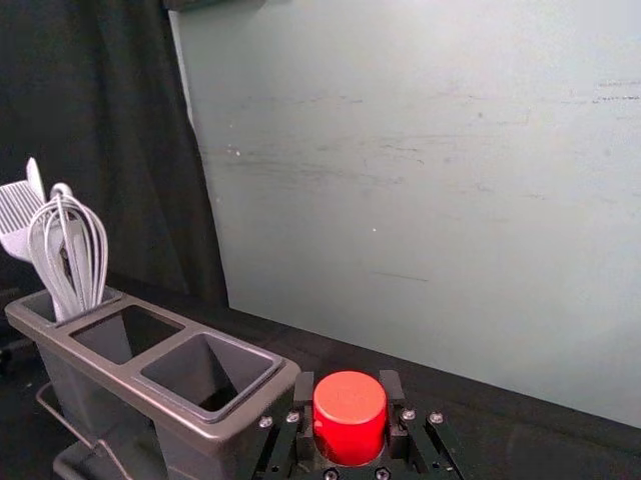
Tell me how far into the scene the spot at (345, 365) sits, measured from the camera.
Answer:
45.7 centimeters
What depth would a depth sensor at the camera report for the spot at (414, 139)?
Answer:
66.1 centimeters
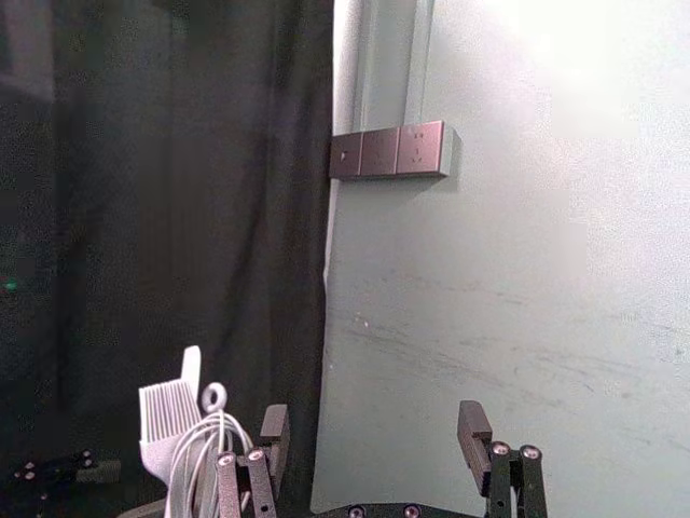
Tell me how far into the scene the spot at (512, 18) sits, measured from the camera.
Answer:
66.4 centimeters
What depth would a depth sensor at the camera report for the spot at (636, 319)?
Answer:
55.0 centimeters
